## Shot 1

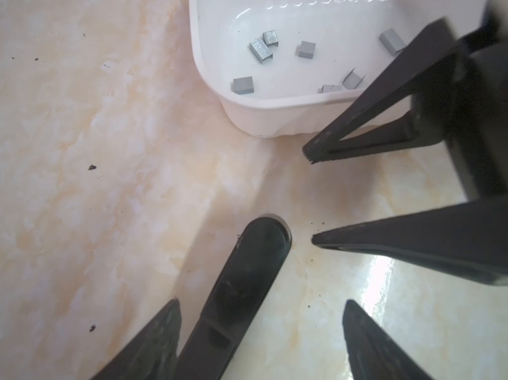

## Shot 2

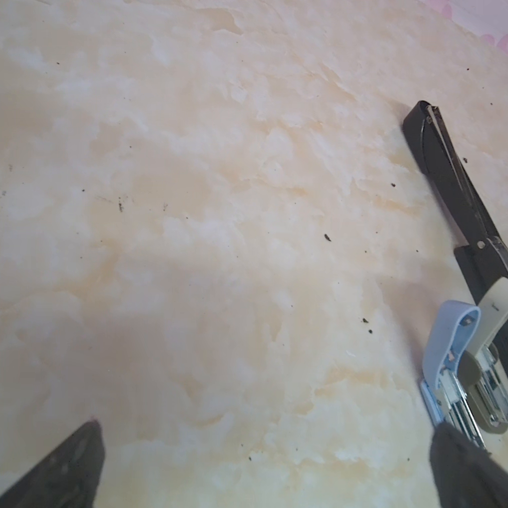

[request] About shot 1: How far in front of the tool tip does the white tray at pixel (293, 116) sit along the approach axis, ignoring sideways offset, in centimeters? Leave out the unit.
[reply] 9.3
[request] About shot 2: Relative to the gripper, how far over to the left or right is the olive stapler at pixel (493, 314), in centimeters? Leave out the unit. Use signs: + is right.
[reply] 14.9
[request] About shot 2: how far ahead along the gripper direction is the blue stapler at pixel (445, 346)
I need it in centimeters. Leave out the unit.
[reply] 10.1
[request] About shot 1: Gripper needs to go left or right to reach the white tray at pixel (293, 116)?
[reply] right
